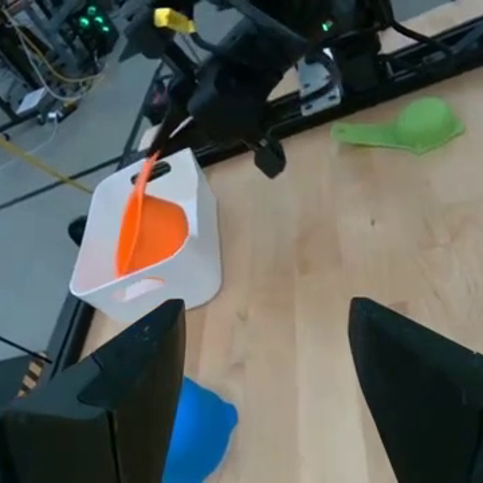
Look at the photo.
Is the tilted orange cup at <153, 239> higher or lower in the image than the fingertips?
Higher
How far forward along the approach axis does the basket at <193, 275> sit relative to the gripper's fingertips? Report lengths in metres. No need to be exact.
Around 0.29 m
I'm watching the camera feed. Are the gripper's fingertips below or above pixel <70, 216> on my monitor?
Below
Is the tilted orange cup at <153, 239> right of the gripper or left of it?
Left
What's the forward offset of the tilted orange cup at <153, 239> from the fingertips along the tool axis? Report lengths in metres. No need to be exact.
Around 0.33 m
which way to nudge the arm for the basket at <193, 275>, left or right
Left
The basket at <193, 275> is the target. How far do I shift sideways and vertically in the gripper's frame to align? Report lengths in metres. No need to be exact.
Left by 0.05 m and down by 0.12 m
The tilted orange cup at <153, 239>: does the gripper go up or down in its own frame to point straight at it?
Down
